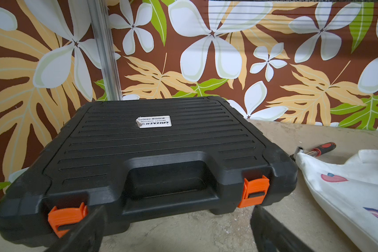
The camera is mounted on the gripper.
[request] The pouch seen at (347, 195), left of the hand or right of it? Reply in plain English.
[reply] It's right for the pouch seen at (347, 195).
[request] What's the distance from my viewpoint to the red-and-black-handled socket driver seen at (315, 149)? In cm, please. Reply in plain English.
[reply] It's 33.0 centimeters away.
[request] Along the gripper's pointing direction, would the pouch seen at (347, 195) lie beyond a 5 centimeters advance? Answer yes or no.
[reply] Yes.
[request] Do we move right or left to line up with the red-and-black-handled socket driver seen at (315, 149)? Reply in plain English.
[reply] Right, I think.
